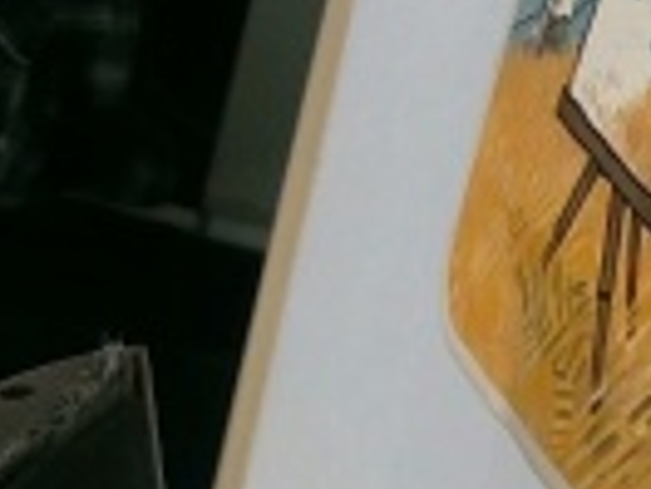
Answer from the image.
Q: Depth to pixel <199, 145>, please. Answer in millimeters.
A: 1747 mm or so.
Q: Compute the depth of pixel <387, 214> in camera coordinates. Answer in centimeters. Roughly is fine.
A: I'd estimate 36 cm.
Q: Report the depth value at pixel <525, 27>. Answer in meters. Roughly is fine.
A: Pixel <525, 27> sits about 0.15 m away.
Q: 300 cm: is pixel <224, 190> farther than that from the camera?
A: No
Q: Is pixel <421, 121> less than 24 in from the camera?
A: Yes
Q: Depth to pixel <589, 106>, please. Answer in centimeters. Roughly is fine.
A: The camera is 12 cm from pixel <589, 106>.
